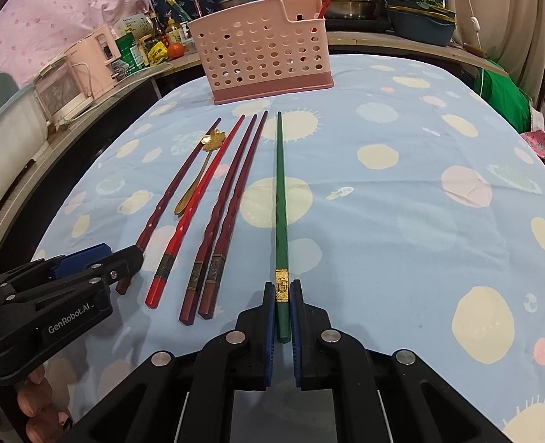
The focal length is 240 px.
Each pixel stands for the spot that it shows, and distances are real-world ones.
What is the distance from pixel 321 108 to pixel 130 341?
0.945 feet

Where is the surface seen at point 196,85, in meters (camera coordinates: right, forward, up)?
(-0.179, 0.479, 0.318)

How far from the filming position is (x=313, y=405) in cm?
8.5

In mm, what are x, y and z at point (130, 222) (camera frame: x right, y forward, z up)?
(-132, 197, 0)

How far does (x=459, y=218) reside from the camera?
0.13 m

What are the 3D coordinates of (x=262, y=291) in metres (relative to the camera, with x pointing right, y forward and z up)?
(-0.006, 0.130, -0.039)

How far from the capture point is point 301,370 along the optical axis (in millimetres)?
61

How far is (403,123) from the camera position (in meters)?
0.21

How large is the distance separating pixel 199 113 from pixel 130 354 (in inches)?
12.70

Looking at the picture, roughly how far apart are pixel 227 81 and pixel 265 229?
0.894 ft

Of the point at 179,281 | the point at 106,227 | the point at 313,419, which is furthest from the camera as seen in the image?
the point at 106,227

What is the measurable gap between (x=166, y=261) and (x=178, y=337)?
0.06 meters

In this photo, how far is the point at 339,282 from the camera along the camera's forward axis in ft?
0.41

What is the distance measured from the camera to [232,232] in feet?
0.53

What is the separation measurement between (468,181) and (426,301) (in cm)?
11.4

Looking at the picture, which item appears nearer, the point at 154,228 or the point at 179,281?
the point at 179,281

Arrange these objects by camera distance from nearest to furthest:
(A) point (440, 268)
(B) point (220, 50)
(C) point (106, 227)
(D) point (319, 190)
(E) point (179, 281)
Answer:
(A) point (440, 268) → (E) point (179, 281) → (D) point (319, 190) → (C) point (106, 227) → (B) point (220, 50)

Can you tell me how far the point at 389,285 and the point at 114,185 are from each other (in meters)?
0.31

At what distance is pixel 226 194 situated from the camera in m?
0.19

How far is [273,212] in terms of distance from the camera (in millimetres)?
166

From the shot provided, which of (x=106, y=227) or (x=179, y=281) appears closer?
(x=179, y=281)

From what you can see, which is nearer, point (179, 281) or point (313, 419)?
point (313, 419)

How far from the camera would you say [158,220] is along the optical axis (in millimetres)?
190
